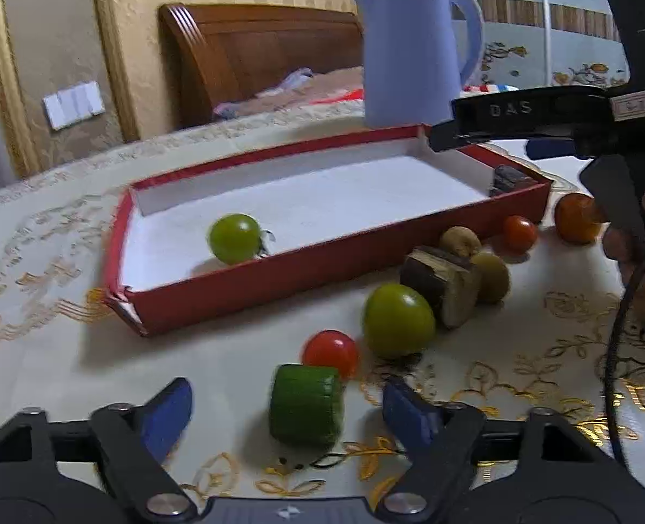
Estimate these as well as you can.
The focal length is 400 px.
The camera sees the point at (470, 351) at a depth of 19 cm.
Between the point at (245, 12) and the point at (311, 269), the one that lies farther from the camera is the point at (245, 12).
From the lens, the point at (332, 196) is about 35 cm away.
